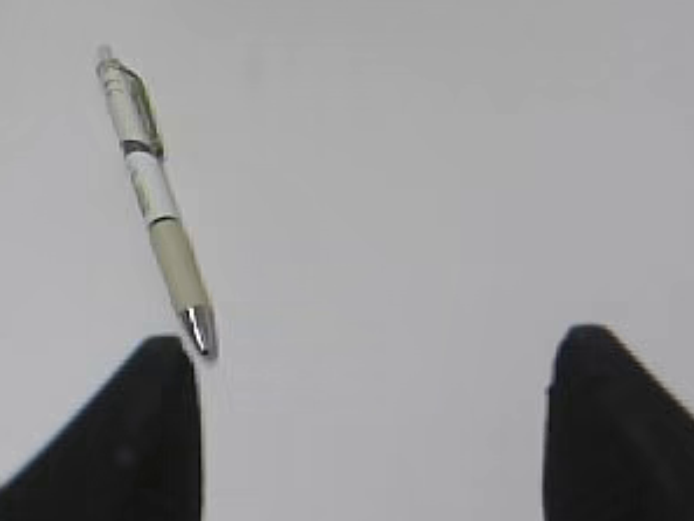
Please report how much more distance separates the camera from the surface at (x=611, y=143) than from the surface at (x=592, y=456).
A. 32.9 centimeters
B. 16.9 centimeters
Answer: A
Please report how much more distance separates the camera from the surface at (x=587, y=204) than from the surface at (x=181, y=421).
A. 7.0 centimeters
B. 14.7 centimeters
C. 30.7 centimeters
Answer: C
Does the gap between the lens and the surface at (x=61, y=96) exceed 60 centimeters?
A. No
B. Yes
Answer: A
